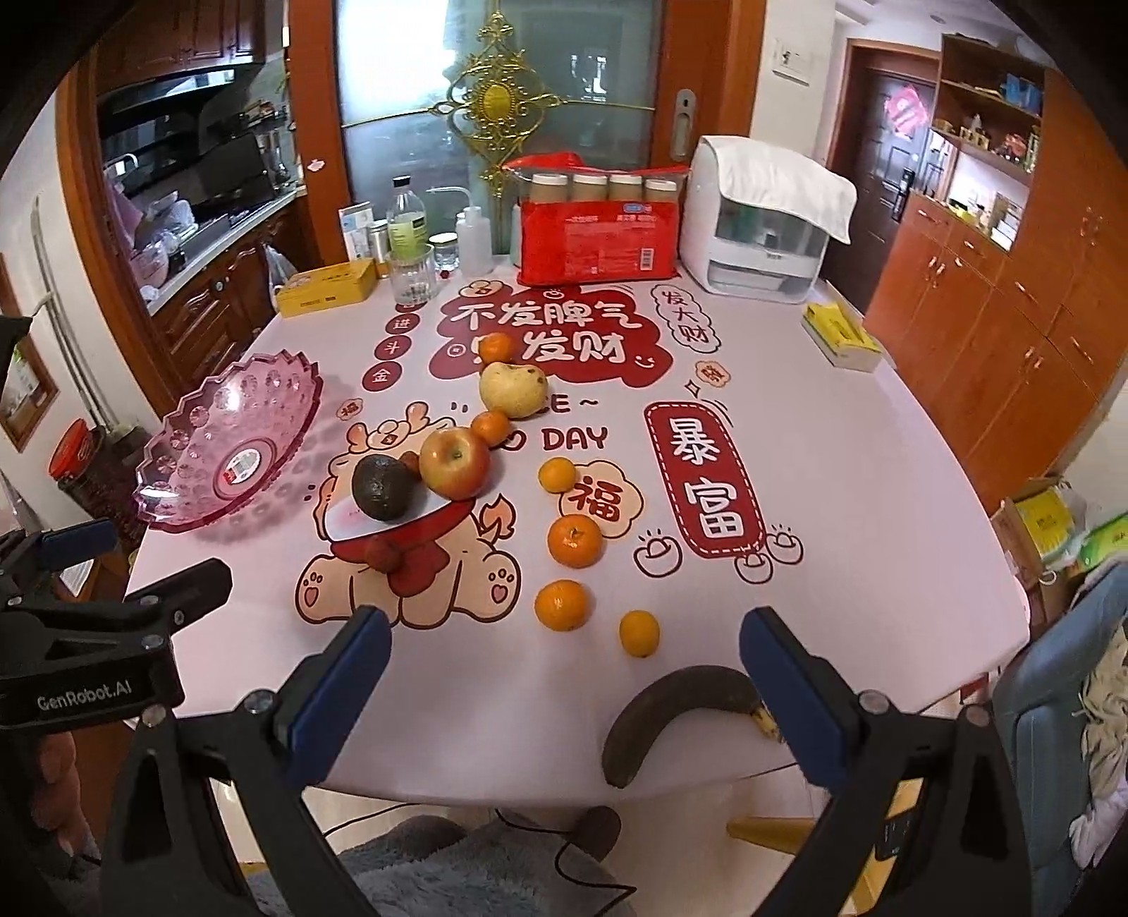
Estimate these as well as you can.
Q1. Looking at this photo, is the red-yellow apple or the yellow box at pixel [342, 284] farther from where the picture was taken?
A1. the yellow box

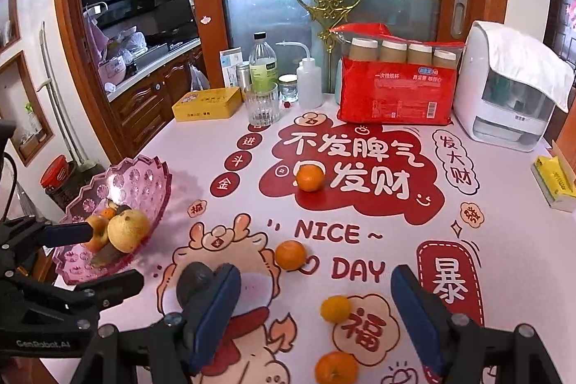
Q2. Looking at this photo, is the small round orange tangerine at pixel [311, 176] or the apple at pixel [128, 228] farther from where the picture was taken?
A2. the small round orange tangerine

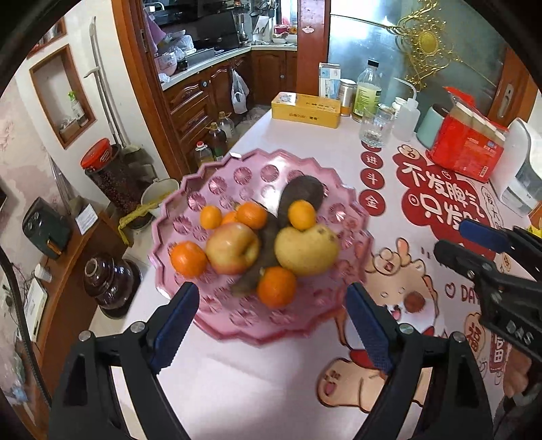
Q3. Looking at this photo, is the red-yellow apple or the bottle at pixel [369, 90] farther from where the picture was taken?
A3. the bottle

